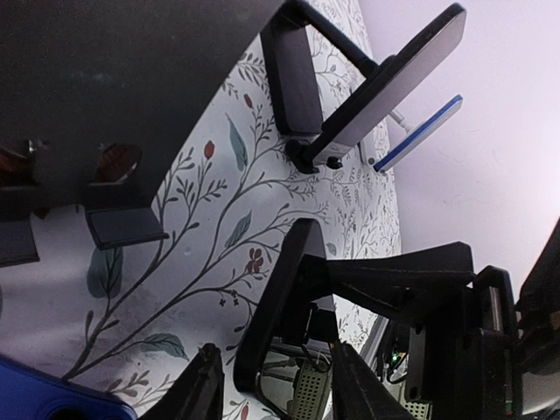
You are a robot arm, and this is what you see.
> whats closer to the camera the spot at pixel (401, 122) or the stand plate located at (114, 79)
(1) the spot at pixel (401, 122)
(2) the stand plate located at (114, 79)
2
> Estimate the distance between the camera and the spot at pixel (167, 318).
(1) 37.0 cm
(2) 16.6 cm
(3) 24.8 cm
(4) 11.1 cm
4
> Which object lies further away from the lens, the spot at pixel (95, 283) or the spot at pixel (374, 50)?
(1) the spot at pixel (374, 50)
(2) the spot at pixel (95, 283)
1
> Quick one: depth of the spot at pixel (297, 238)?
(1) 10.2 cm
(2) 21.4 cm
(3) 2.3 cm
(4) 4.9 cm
1
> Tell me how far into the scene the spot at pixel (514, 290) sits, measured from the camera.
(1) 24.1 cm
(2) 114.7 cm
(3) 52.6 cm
3
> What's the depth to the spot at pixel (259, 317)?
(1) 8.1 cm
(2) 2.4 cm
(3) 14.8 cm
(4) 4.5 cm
1
